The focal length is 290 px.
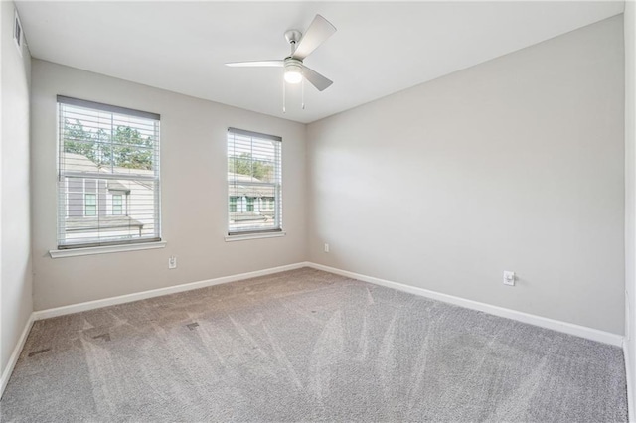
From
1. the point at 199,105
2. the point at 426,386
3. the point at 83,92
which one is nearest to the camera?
the point at 426,386

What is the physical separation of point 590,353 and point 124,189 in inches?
173

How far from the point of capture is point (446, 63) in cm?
278

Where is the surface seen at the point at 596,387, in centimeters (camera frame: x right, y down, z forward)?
(164, 104, 168)

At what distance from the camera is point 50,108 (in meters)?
2.70

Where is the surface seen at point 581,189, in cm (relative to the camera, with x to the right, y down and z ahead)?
(210, -18, 227)

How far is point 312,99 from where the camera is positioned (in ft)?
12.2

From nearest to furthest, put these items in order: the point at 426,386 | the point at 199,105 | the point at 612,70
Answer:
the point at 426,386 → the point at 612,70 → the point at 199,105

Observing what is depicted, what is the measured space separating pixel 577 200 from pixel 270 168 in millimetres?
3588

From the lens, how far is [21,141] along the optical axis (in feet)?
7.18

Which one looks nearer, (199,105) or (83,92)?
(83,92)

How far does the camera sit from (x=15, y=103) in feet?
6.57

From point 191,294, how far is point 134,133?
1.95 metres

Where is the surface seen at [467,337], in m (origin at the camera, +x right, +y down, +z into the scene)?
(1.21, 1.01, 2.30)

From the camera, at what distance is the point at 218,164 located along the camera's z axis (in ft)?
12.5

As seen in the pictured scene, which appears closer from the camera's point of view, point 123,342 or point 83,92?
point 123,342

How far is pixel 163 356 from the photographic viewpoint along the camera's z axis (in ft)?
6.67

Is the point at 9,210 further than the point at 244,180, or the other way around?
the point at 244,180

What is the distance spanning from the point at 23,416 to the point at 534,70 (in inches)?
165

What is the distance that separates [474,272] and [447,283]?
32cm

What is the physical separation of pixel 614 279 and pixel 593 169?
845 millimetres

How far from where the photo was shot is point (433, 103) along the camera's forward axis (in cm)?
316

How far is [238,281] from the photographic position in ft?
12.9
